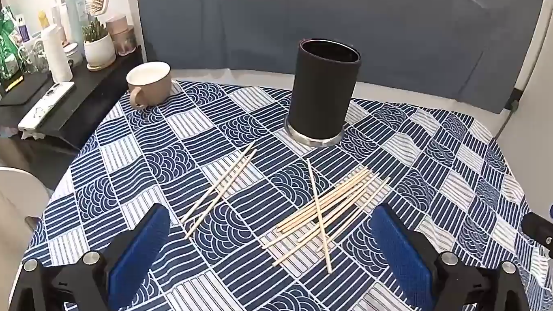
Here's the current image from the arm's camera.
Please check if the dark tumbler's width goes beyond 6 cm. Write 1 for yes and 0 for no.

1

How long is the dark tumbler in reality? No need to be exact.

19 cm.

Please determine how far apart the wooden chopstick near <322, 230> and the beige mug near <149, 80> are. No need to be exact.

42 cm.

